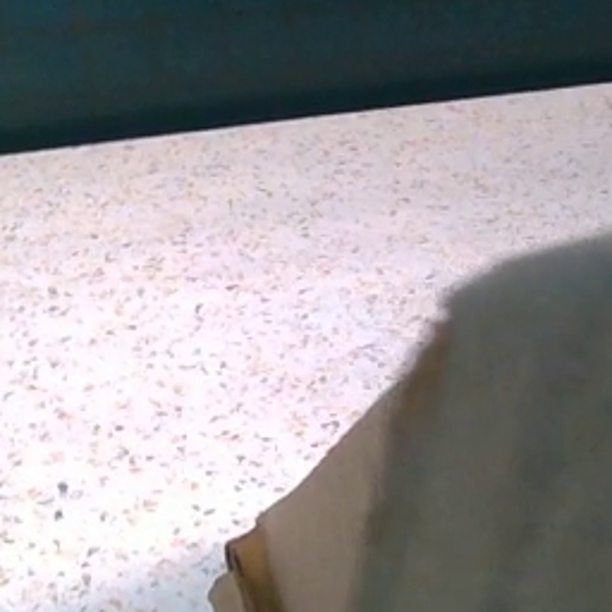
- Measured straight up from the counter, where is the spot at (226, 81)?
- about 1.7 centimetres
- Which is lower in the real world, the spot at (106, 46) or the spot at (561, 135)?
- the spot at (561, 135)
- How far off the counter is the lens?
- about 20.2 centimetres
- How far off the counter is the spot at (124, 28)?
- about 5.2 centimetres
